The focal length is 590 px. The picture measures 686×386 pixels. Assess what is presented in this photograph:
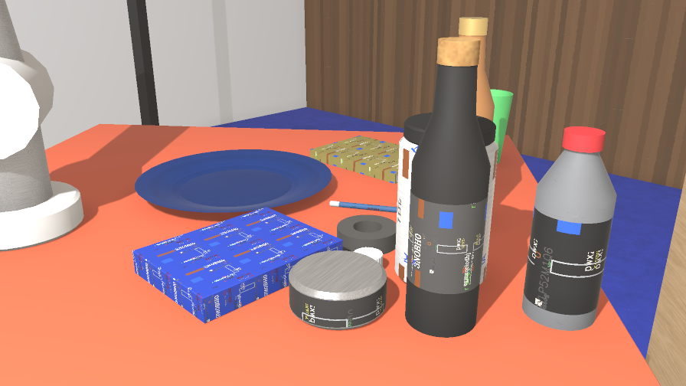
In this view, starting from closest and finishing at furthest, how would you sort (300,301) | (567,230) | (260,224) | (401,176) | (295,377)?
(295,377) → (567,230) → (300,301) → (401,176) → (260,224)

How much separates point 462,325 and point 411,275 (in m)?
0.057

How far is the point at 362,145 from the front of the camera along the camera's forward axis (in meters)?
0.944

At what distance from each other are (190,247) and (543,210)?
0.328 metres

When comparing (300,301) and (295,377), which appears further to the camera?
(300,301)

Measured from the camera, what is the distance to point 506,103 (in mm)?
865

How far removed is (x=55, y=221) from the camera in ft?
2.096

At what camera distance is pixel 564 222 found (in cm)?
45.3

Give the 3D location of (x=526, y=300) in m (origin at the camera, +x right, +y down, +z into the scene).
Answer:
(0.157, 0.092, 0.502)

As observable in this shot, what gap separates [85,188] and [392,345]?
531 millimetres

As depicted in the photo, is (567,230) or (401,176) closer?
(567,230)

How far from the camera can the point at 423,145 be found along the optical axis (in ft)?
1.441

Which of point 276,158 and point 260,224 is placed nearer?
point 260,224

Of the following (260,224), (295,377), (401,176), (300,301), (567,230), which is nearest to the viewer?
(295,377)

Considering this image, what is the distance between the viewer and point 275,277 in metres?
0.535

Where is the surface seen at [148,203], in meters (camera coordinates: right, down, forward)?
(-0.248, 0.013, 0.749)

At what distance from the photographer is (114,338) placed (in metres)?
0.471

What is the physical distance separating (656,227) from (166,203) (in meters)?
2.277

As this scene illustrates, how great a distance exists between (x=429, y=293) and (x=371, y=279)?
0.175 feet

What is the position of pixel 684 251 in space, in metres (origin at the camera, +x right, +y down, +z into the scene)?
(0.620, 0.106, 1.064)

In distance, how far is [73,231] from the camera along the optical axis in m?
0.666

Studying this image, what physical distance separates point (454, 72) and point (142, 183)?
0.498 meters

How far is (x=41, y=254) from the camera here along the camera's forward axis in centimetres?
61.2
